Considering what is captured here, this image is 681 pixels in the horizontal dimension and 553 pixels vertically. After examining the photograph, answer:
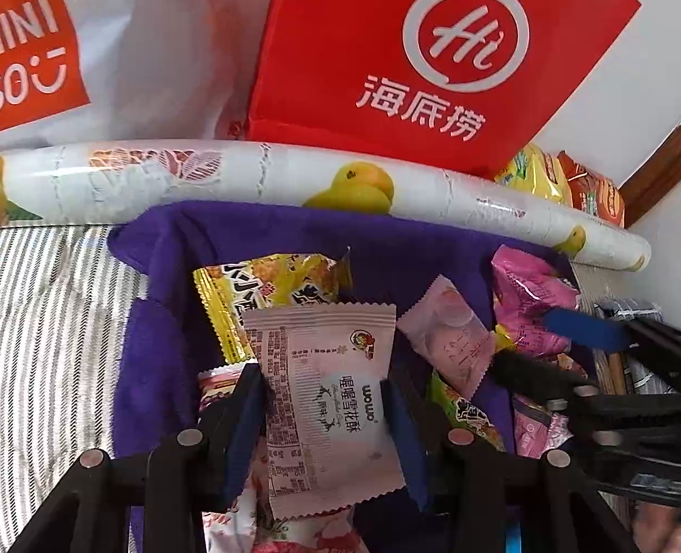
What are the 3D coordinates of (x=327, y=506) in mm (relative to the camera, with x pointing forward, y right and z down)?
(101, -4, 82)

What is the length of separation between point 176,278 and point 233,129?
0.477 ft

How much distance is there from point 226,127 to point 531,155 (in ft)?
1.042

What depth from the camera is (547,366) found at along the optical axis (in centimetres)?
11.8

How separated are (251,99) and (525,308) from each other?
0.237 metres

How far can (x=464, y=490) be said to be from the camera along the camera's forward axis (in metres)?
0.057

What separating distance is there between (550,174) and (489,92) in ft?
0.697

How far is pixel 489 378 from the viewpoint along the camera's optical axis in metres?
0.218

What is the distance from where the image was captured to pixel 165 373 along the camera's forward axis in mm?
129

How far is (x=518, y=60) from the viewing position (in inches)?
6.59

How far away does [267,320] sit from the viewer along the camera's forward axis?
0.115 metres

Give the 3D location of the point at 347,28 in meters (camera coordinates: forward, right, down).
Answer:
(0.152, 0.006, -0.138)

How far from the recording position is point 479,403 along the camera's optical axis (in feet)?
0.690

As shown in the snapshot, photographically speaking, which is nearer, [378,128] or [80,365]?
[80,365]

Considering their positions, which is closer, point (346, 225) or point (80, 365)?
point (80, 365)

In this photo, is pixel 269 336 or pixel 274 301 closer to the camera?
pixel 269 336

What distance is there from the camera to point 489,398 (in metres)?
0.214
